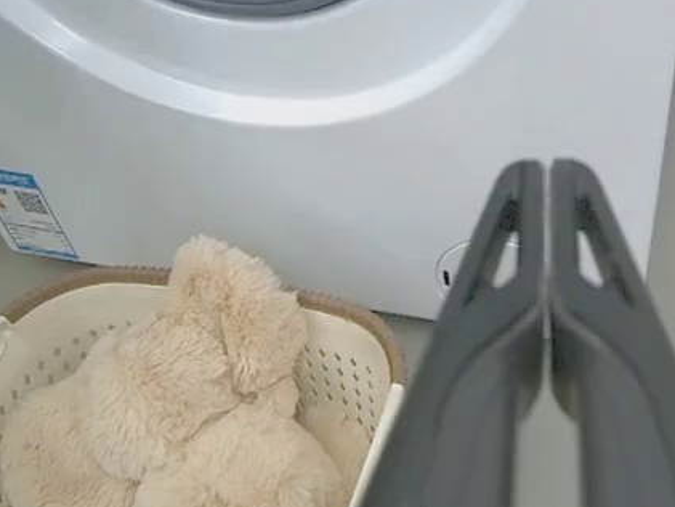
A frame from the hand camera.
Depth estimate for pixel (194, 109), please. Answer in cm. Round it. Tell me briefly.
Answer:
62 centimeters or so.
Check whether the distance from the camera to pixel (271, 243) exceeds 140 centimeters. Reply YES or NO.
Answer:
NO
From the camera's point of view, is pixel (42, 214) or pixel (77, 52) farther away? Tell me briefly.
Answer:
Pixel (42, 214) sits farther back.
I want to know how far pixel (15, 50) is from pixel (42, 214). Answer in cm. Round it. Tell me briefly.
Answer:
19 centimeters or so.
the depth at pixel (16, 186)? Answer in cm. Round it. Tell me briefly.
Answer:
Roughly 78 centimeters from the viewpoint.
